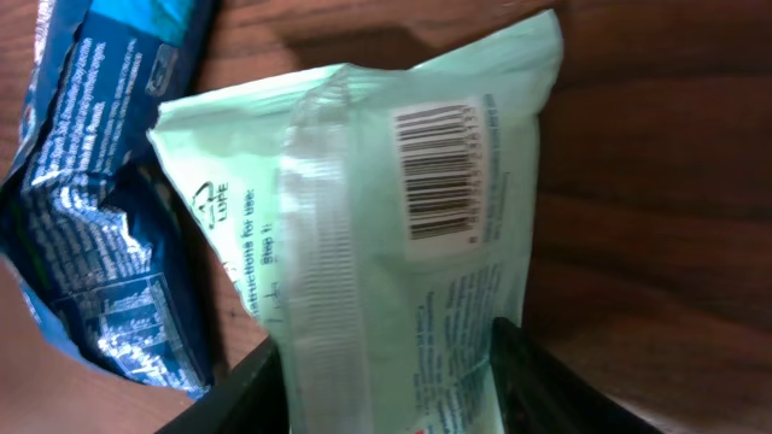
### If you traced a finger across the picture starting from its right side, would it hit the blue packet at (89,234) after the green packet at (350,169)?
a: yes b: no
a: yes

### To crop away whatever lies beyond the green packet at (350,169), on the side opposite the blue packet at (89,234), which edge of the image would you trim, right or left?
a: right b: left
a: right

